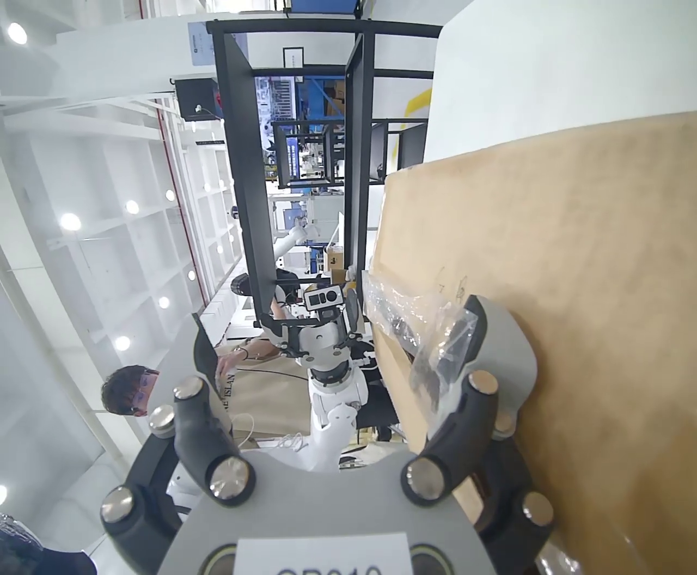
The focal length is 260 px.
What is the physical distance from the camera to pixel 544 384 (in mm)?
86

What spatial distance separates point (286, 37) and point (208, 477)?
161.07 inches

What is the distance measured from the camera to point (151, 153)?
4399 mm

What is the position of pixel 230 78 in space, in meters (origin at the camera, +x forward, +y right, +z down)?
(0.597, -0.262, -0.500)

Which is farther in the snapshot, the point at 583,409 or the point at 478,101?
the point at 478,101

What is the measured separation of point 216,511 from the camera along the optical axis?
54mm

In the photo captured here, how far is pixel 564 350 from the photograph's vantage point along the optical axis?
0.260 feet

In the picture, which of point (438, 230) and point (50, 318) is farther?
point (50, 318)

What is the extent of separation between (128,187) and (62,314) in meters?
2.14

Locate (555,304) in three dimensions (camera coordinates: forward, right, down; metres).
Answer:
(0.082, 0.070, 0.005)

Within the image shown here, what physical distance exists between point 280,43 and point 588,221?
4042 millimetres

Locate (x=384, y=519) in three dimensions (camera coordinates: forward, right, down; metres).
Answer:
(0.053, 0.009, 0.048)

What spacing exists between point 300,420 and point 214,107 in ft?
12.68

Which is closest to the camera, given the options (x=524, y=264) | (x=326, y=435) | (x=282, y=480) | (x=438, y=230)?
(x=282, y=480)

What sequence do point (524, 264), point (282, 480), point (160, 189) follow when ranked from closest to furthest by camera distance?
point (282, 480) → point (524, 264) → point (160, 189)

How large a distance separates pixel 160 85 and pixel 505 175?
4487 millimetres

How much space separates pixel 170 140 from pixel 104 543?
559.1 cm

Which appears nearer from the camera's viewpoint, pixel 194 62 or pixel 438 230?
pixel 438 230

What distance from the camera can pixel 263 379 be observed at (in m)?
1.09

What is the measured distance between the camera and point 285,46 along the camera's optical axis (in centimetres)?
288.8

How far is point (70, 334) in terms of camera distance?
321.1cm

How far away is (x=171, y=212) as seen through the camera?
476.4 cm

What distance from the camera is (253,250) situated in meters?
0.76
